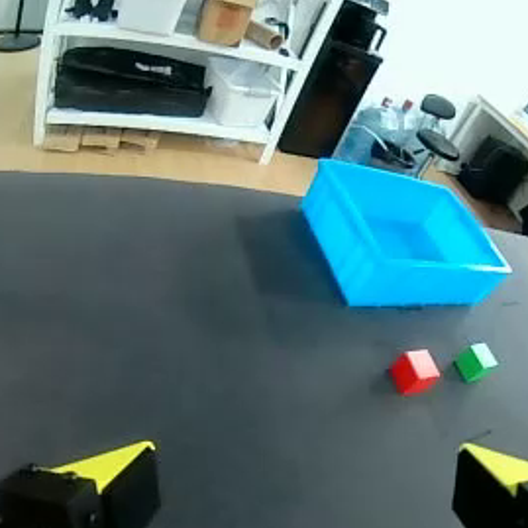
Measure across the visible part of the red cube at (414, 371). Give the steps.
Actual span ~ 4.4 cm
Edge pixels: (392, 382), (435, 361)
Span in pixels = sqrt((435 - 392)**2 + (382 - 361)**2) = 48 px
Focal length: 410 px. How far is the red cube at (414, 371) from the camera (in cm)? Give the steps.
Depth = focal length * actual span / span in pixels = 410 * 4.4 / 48 = 37.6 cm
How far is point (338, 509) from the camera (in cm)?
26.4
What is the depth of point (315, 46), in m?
1.577
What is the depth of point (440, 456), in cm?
33.3
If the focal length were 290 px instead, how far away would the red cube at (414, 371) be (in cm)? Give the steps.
Depth = focal length * actual span / span in pixels = 290 * 4.4 / 48 = 26.6 cm
